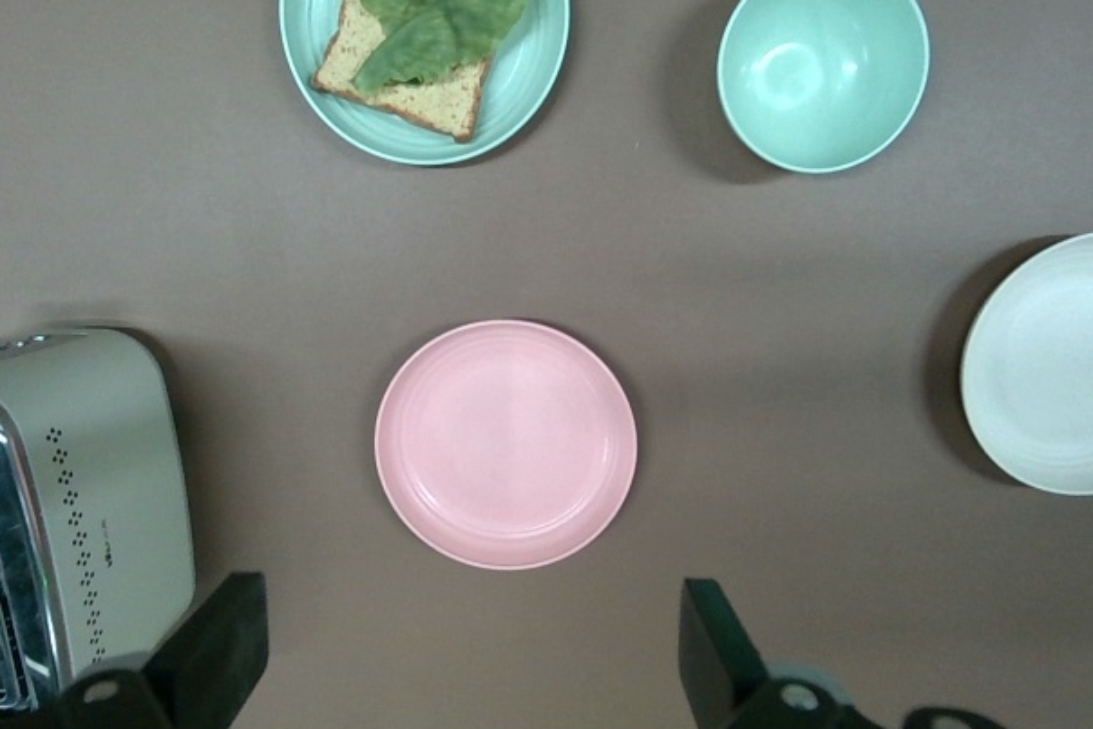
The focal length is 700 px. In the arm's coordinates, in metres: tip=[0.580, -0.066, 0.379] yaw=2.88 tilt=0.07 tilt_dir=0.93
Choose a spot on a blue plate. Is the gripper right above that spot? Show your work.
Blue plate: pixel (527, 62)
Where the gripper would land: (518, 358)
Offset right in the picture ≈ 0.011 m
Offset up in the picture ≈ 0.213 m
Picture right, in the arm's axes = (cos(yaw), sin(yaw)) = (cos(2.88), sin(2.88)) = (-0.966, 0.259)
Picture up, in the arm's axes = (-sin(yaw), cos(yaw)) = (-0.259, -0.966)
Move = offset right × picture right + offset up × picture up = 0.011 × (-0.966, 0.259) + 0.213 × (-0.259, -0.966) = (-0.066, -0.203) m
Goal = tip + move = (0.580, -0.066) + (-0.066, -0.203) = (0.514, -0.269) m
Distance to move = √((-0.066)² + (-0.203)²) = 0.213 m
Lined up (within 0.02 m)? 0.213 ≥ 0.02, so no
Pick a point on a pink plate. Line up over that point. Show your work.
Pink plate: pixel (507, 444)
Where the gripper would land: (518, 358)
Offset right in the picture ≈ -0.010 m
Offset up in the picture ≈ -0.068 m
Picture right, in the arm's axes = (cos(yaw), sin(yaw)) = (cos(2.88), sin(2.88)) = (-0.966, 0.259)
Picture up, in the arm's axes = (-sin(yaw), cos(yaw)) = (-0.259, -0.966)
Move = offset right × picture right + offset up × picture up = -0.010 × (-0.966, 0.259) + (-0.068) × (-0.259, -0.966) = (0.027, 0.063) m
Goal = tip + move = (0.580, -0.066) + (0.027, 0.063) = (0.607, -0.003) m
Distance to move = √(0.027² + 0.063²) = 0.069 m
Lined up already (within 0.02 m)? 0.069 ≥ 0.02, so no
